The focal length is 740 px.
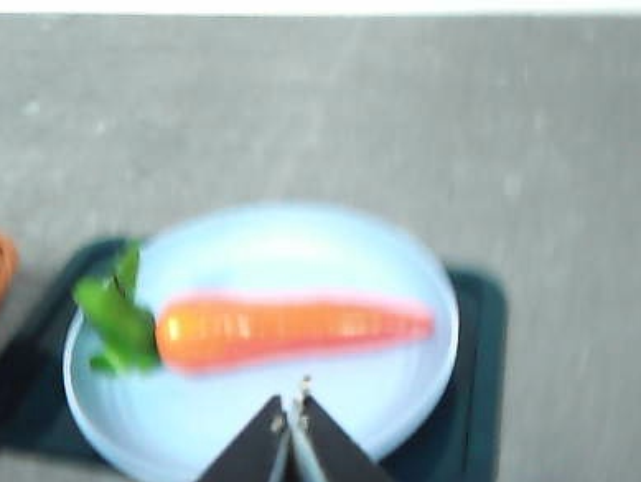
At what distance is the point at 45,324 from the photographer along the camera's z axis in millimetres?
421

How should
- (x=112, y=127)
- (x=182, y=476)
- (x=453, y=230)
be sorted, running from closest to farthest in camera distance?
(x=182, y=476)
(x=453, y=230)
(x=112, y=127)

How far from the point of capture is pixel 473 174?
507mm

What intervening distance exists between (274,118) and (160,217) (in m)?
0.141

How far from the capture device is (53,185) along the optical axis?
1.773ft

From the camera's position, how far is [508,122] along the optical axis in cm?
55.3

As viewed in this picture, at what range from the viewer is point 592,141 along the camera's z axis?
0.524 metres

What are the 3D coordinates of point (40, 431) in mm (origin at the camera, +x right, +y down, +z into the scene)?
(-140, 95, 363)

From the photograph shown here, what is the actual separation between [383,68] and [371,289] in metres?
0.290

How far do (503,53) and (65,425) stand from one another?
1.520 ft

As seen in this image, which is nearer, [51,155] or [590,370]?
[590,370]

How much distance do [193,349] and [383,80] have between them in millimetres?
342

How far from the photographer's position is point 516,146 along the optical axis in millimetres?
529

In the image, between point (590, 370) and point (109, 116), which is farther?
point (109, 116)

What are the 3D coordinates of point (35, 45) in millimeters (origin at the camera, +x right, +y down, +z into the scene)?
(-283, -194, 738)

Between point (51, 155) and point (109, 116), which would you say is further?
point (109, 116)

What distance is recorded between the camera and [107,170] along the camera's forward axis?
550mm

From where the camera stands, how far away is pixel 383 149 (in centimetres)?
54.0

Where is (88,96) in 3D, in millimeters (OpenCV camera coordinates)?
(-201, -125, 643)

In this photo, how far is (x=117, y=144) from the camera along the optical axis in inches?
22.79

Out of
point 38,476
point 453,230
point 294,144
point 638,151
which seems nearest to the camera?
point 38,476

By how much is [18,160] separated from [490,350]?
1.286 feet

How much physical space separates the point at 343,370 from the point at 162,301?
0.366 ft
